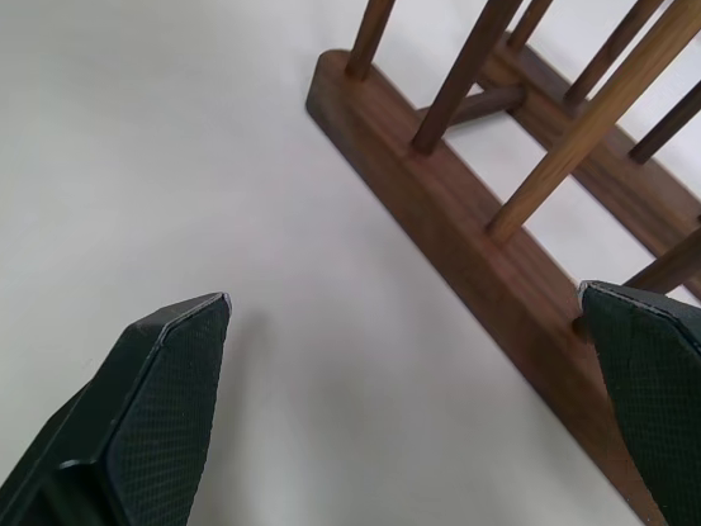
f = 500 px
What's the depth to point (640, 274)? (Unit: centimetres) Reply in plain English.
It's roughly 11.5 cm from the lens.
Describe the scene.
A brown wooden rack with round dowels rests on a pale, smooth surface, reaching out of the frame at the right. Two dark, textured gripper fingers show at the lower left and lower right, and the right one overlaps the view of the rack.
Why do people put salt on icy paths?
Salt lowers the freezing point of water, which helps the ice melt.
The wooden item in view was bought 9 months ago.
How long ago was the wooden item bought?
9 months ago
For this image, is the wooden dish rack @ (503, 265) less than 30 cm away from the camera? Answer yes or no.
yes
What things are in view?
A brown wooden rack with dowels, a pale surface, and two dark gripper fingers.
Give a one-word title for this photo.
Woodwork
